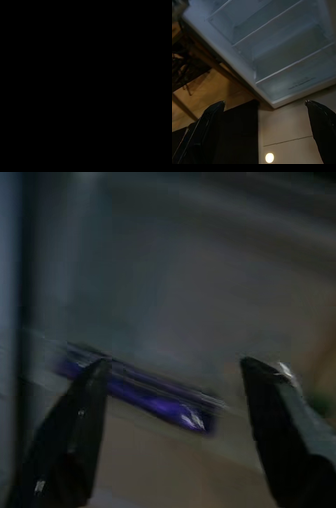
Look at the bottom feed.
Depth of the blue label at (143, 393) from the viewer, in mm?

243 mm or so.

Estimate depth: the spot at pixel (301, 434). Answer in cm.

About 7.0 cm.

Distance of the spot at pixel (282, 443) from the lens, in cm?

It's 7.7 cm away.

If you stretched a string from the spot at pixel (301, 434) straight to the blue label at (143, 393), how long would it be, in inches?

7.2 in or so.

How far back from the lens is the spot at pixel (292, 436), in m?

Somewhere near 0.073 m.

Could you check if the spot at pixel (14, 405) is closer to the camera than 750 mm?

yes

